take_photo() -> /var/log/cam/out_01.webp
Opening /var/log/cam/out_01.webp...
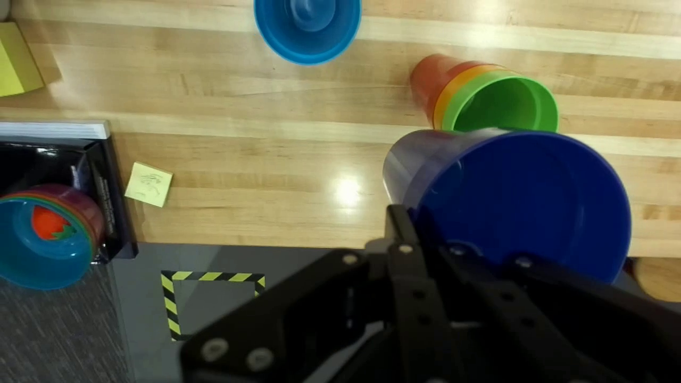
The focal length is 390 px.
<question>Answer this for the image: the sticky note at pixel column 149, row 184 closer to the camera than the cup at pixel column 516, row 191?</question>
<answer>No</answer>
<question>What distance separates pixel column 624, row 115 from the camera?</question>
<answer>0.535 m</answer>
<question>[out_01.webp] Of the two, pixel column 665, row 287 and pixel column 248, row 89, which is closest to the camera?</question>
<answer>Pixel column 248, row 89</answer>
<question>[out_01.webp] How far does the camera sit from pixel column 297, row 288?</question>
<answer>0.106 m</answer>
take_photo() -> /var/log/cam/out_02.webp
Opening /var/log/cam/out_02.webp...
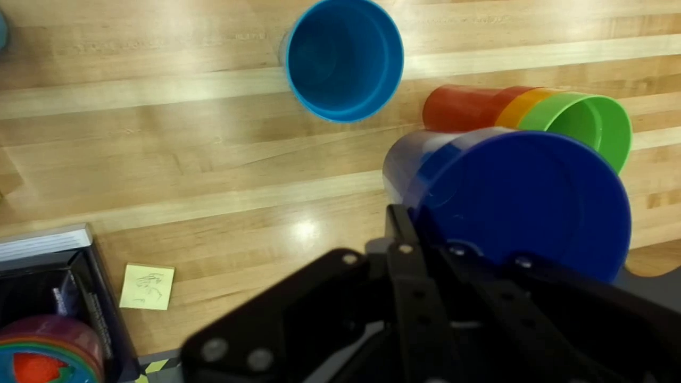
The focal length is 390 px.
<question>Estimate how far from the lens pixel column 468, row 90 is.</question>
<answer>0.407 m</answer>
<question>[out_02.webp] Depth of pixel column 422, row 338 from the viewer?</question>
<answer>0.080 m</answer>
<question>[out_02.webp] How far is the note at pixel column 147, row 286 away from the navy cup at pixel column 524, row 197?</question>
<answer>0.415 m</answer>
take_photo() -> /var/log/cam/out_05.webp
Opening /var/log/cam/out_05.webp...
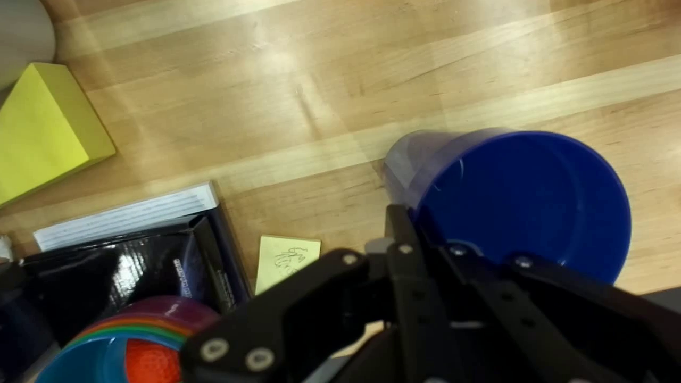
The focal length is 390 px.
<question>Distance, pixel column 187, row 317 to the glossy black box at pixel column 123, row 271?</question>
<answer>0.077 m</answer>
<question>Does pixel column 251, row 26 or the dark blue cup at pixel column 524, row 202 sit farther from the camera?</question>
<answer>Pixel column 251, row 26</answer>
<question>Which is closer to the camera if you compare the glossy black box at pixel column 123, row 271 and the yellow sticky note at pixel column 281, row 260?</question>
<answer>The glossy black box</answer>
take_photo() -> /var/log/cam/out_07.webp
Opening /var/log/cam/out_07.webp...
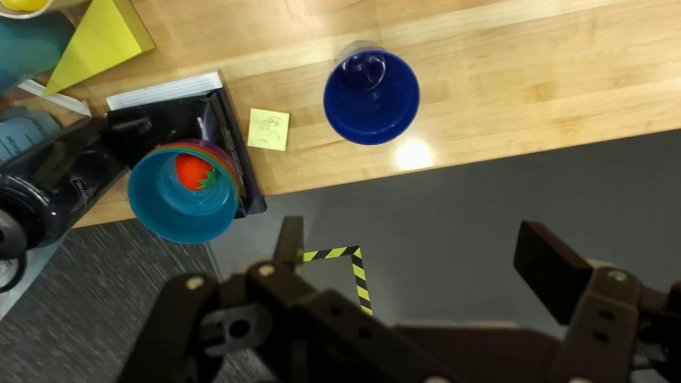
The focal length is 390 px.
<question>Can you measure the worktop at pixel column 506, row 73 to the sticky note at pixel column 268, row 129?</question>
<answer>0.314 m</answer>
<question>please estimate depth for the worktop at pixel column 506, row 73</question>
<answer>0.496 m</answer>
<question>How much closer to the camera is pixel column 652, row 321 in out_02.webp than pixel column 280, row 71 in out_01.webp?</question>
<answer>0.392 m</answer>
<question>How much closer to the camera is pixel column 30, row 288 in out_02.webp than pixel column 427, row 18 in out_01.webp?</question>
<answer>0.091 m</answer>
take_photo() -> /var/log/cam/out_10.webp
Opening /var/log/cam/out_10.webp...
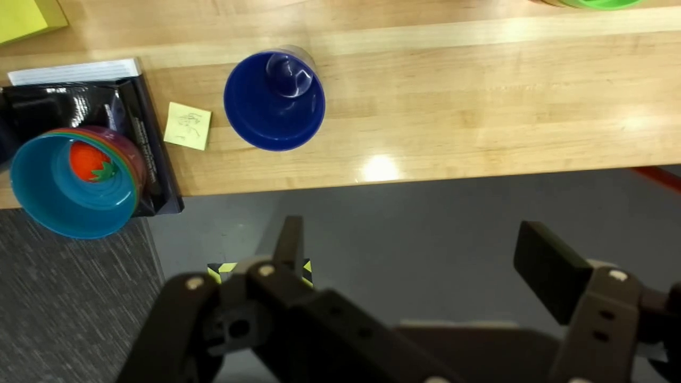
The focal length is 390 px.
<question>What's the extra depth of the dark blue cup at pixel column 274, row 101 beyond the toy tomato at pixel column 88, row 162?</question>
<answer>0.061 m</answer>
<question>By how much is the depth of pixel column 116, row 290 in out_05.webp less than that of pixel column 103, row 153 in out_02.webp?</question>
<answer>0.109 m</answer>
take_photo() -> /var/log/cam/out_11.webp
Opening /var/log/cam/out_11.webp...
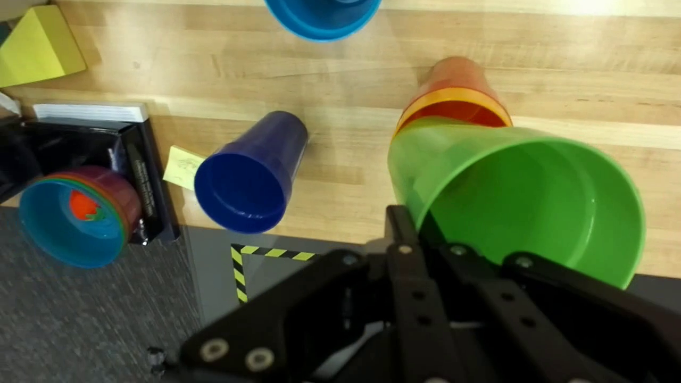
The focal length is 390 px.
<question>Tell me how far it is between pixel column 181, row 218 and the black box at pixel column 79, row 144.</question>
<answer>0.165 m</answer>
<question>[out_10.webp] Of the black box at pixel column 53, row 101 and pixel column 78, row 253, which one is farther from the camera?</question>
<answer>Pixel column 78, row 253</answer>
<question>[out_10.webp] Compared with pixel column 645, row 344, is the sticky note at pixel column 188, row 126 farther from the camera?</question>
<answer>Yes</answer>
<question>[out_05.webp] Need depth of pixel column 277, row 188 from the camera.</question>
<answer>0.329 m</answer>
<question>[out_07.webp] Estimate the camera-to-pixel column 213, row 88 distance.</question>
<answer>0.484 m</answer>
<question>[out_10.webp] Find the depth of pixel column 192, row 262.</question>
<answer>1.786 m</answer>
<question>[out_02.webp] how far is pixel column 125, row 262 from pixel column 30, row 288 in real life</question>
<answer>0.088 m</answer>
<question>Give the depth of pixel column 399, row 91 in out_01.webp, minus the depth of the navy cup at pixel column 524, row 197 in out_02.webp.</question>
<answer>0.298 m</answer>
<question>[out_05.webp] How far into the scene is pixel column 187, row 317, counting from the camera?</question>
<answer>0.249 m</answer>
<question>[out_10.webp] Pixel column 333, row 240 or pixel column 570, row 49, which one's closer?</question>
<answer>Pixel column 570, row 49</answer>
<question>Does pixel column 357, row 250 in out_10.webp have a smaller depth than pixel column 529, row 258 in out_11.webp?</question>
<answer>No</answer>
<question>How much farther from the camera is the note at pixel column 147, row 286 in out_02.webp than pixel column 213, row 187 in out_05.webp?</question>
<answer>0.125 m</answer>
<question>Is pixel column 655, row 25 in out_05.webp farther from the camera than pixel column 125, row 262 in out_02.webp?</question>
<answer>No</answer>
